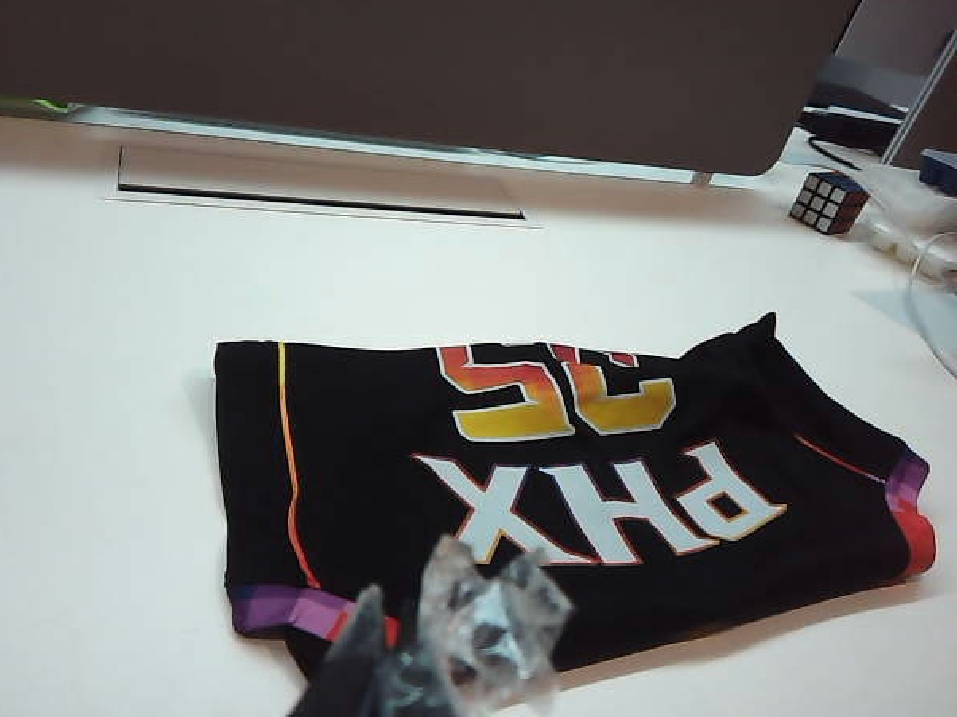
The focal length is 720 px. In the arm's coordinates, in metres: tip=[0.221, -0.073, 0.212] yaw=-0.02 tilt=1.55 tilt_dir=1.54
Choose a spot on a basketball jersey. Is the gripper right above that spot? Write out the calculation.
Basketball jersey: pixel (697, 493)
Spot straight below the gripper: below the image
Error right in the image ≈ 0.187 m
Error up in the image ≈ 0.262 m
Image right, in the arm's axes = (cos(yaw), sin(yaw)) = (cos(-0.02), sin(-0.02)) = (1.000, -0.020)
Image up, in the arm's axes = (-sin(yaw), cos(yaw)) = (0.020, 1.000)
Move = error right × image right + error up × image up = 0.187 × (1.000, -0.020) + 0.262 × (0.020, 1.000) = (0.192, 0.258) m
Target = tip + move = (0.221, -0.073) + (0.192, 0.258) = (0.413, 0.185) m
Distance to move = √(0.192² + 0.258²) = 0.322 m
Lined up (within 0.02 m)? 0.322 ≥ 0.02, so no
